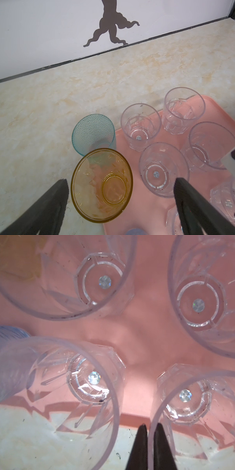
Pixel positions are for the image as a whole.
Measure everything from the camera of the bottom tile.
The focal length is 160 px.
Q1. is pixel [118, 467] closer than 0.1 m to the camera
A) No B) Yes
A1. A

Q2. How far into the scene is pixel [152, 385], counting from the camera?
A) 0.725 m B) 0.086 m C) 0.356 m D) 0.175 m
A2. D

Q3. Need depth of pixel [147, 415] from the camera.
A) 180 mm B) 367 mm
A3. A

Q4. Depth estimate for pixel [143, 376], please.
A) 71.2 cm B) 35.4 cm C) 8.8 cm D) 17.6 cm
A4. D

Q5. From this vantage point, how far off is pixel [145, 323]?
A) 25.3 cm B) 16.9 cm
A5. B

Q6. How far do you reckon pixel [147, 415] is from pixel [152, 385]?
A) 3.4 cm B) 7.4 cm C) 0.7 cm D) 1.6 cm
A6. A

